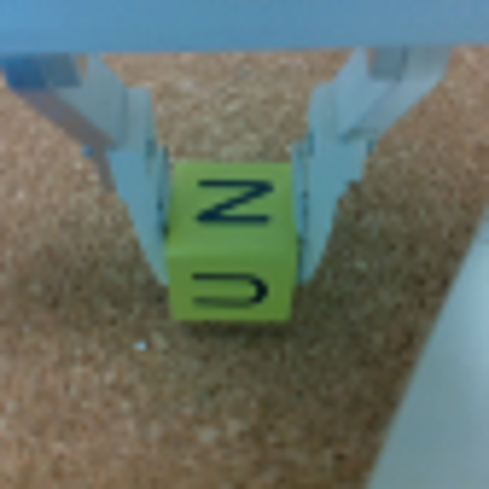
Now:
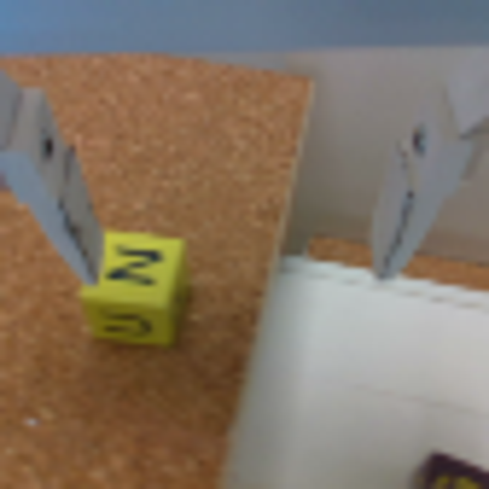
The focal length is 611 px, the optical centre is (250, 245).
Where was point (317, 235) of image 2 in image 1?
out of view
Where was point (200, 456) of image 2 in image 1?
[341, 449]
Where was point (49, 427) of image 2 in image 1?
[160, 359]
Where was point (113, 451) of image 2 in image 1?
[231, 409]
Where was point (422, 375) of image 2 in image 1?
out of view
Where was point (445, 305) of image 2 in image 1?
out of view
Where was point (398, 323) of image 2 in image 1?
out of view
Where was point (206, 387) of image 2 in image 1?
[364, 358]
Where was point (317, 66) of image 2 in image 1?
out of view
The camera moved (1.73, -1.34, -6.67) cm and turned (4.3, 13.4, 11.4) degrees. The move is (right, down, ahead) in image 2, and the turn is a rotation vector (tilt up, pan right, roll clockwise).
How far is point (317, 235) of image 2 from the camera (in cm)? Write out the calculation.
Match in image 1: out of view, so can't triangulate
Depth by eye ≈ 59.1 cm
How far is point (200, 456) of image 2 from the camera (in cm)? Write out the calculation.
Match in image 1: (341, 449)
Lens distortion: small
Without the rotation = (341, 449) rotated by (-4.3, -13.4, -11.4) degrees = (242, 489)
Parallax in x = 242 - 200 = 42 px
Pixels from centre = 242 - 250 = -8 px
Depth = (focal length * move right - pixels from centre * move ahead) / parallax = (611 * 1.73 - (-8) * (-6.67)) / 42 = (1057.03 - 53.36) / 42 = 1003.67 / 42 = 23.9 cm
